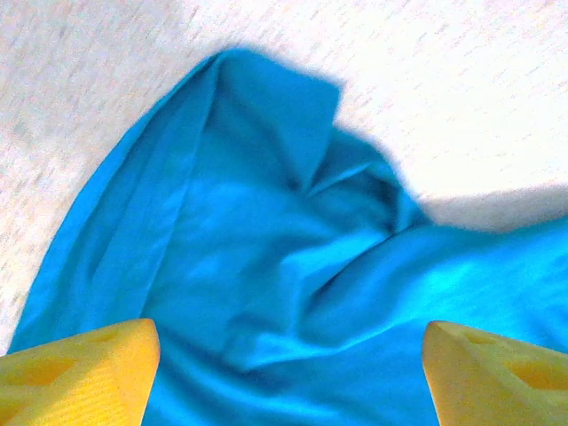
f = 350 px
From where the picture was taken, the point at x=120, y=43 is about 25.0 centimeters away.
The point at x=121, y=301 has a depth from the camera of 22.0 centimeters.
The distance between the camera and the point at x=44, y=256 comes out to 22.1 centimeters.
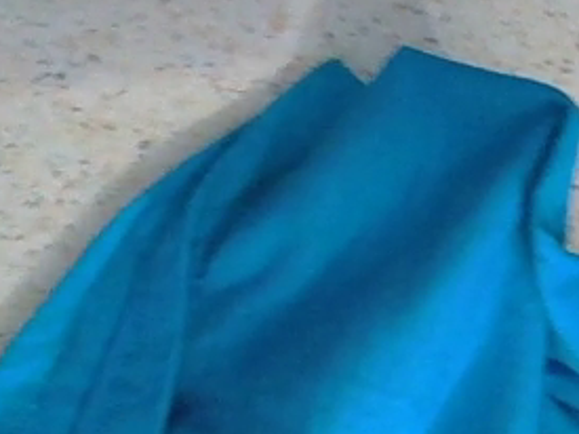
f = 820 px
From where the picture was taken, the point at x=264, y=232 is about 26.8 centimeters away.
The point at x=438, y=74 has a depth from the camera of 25.4 centimeters.
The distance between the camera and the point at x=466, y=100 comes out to 24.6 centimeters.
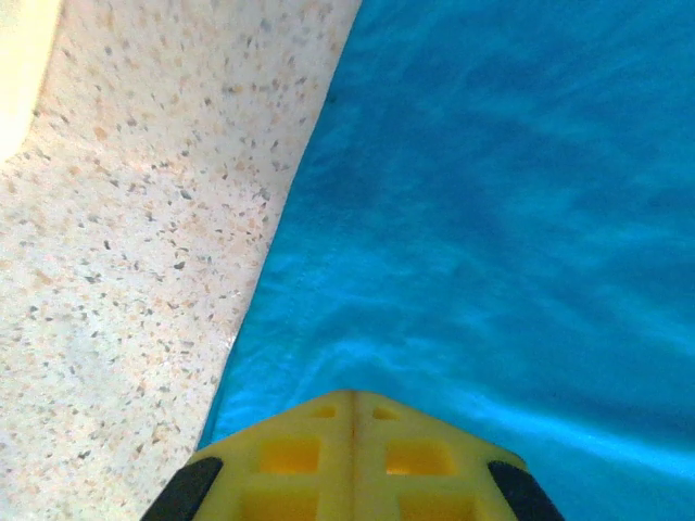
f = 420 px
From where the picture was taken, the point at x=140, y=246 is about 15.3 centimeters away.
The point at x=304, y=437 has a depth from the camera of 7.0 centimeters.
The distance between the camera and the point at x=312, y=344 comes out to 15.1 centimeters.
